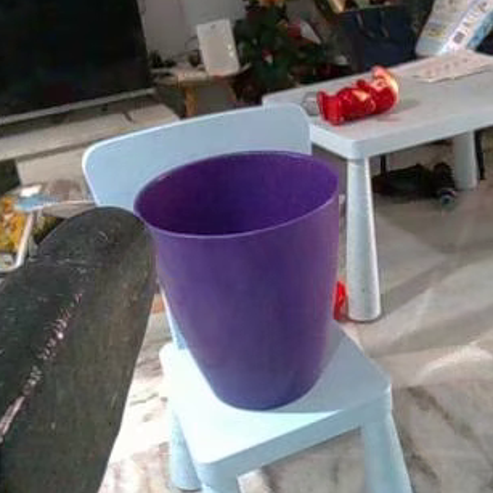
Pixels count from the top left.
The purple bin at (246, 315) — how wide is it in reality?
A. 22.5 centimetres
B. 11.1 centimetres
A

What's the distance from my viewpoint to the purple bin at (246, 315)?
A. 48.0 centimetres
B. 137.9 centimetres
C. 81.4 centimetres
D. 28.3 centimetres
C

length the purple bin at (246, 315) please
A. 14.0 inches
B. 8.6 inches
A

